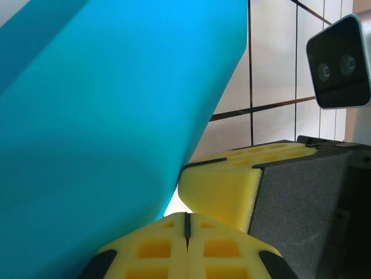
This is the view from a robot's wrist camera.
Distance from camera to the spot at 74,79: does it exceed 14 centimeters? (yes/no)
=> No
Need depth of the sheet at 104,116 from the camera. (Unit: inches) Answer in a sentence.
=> The range from the camera to the sheet at 104,116 is 2.6 inches.
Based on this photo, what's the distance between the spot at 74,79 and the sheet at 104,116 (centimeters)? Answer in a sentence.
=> The Euclidean distance from the spot at 74,79 to the sheet at 104,116 measures 1.3 centimeters.
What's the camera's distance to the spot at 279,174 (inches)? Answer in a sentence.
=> Seen from the camera, the spot at 279,174 lies at a depth of 3.4 inches.
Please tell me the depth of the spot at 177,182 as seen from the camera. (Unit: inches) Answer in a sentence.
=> From where the picture was taken, the spot at 177,182 is about 4.4 inches away.
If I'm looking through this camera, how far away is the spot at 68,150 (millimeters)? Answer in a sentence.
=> From the lens, the spot at 68,150 is about 61 millimeters away.
